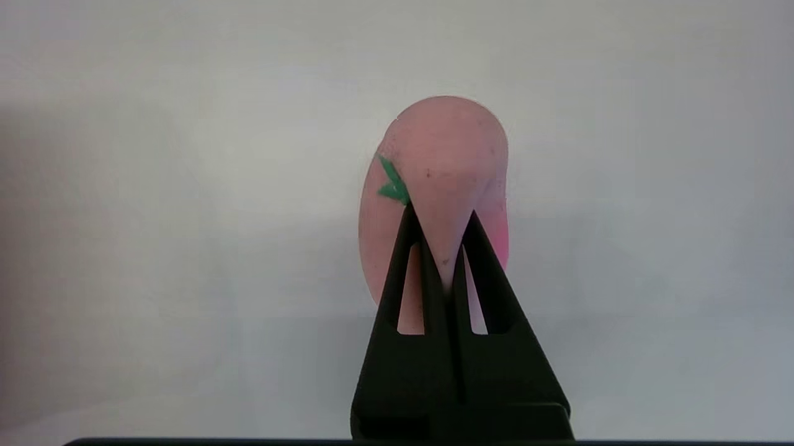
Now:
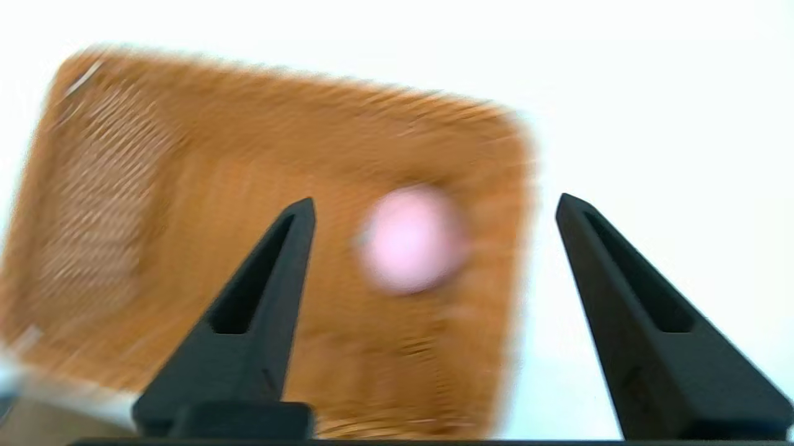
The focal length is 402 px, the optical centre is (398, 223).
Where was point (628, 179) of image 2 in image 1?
[273, 59]
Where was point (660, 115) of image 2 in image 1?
out of view
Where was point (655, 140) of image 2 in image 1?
out of view
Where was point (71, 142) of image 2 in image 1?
out of view
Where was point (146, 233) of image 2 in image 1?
out of view
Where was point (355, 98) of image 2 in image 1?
out of view
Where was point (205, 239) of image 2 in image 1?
out of view
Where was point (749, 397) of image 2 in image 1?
on the gripper
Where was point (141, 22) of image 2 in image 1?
out of view
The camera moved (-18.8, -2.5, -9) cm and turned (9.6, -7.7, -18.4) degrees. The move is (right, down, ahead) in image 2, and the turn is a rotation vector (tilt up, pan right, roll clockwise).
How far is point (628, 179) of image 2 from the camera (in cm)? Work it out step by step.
Match in image 1: (273, 59)
Lens distortion: small
Corrected for the turn = (273, 59) rotated by (-9.6, 7.7, 18.4) degrees = (377, 115)
Parallax in x = 377 - 628 = -251 px
Pixels from centre = 377 - 398 = -21 px
Depth = (focal length * move right - pixels from centre * move ahead) / parallax = (402 * (-18.8) - (-21) * (-9)) / (-251) = (-7557.6 - 189) / (-251) = -7746.6 / (-251) = 30.9 cm
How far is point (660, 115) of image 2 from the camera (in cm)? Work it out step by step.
Match in image 1: out of view, so can't triangulate
Depth ~ 31.3 cm
